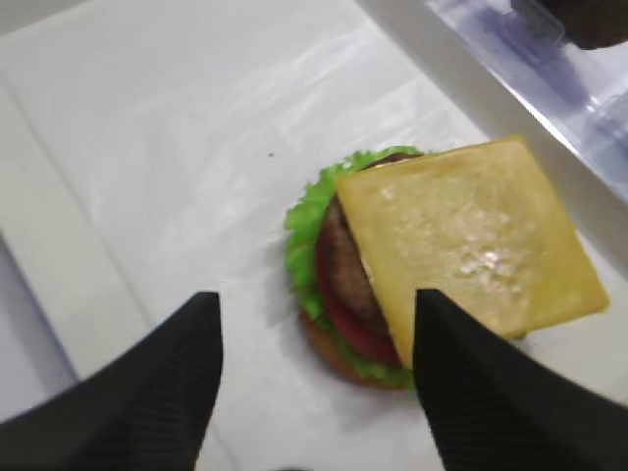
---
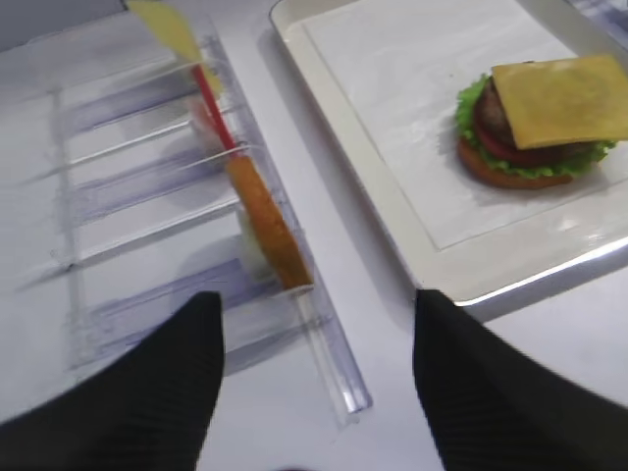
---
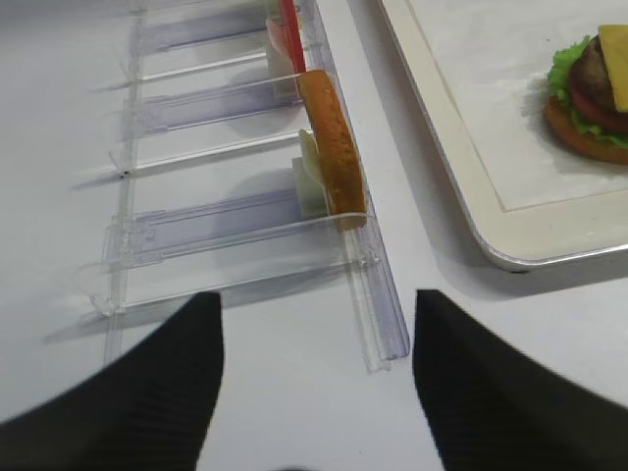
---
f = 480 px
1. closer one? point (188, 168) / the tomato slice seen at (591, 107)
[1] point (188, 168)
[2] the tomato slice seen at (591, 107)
[2]
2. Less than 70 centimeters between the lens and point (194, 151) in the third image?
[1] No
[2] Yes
[2]
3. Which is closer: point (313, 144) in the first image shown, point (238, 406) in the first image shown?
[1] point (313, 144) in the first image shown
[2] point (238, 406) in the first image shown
[2]
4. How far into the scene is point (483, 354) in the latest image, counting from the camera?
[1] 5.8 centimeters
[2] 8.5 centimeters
[2]
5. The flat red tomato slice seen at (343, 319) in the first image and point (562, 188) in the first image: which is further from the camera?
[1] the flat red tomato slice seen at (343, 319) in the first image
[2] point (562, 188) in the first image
[2]
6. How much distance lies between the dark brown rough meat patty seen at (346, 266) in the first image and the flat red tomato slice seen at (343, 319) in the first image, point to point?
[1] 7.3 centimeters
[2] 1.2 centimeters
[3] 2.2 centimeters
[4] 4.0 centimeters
[3]
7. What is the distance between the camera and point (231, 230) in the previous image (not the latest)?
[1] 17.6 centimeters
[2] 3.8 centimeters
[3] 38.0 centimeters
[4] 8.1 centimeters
[3]
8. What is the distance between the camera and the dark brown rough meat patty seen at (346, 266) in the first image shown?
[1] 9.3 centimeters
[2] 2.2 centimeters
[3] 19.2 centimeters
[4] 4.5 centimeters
[3]
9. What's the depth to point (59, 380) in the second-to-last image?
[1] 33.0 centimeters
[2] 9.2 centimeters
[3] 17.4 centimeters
[1]
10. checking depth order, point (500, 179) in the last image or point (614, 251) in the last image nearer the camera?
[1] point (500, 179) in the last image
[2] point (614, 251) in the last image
[2]
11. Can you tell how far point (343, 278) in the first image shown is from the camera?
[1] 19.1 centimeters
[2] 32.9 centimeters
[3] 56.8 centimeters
[1]
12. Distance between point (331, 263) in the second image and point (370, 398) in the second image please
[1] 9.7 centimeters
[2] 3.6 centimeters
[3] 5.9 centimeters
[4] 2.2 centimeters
[1]
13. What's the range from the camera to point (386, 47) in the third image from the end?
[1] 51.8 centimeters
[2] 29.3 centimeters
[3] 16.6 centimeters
[2]
